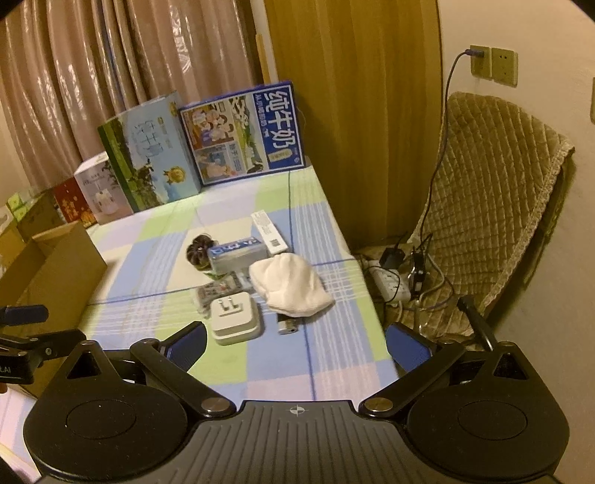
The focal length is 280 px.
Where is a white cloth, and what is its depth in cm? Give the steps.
Pixel: (283, 279)
Edges: (270, 258), (308, 316)
Size in pixels = √((308 - 270)² + (316 - 258)²) = 69 px
Real size ≈ 9.3 cm
Depth = focal length · real size / size in pixels = 280 · 9.3 / 69 = 37.7 cm
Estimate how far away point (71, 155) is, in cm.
124.6
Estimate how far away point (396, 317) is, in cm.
70.1
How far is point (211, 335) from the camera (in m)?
0.360
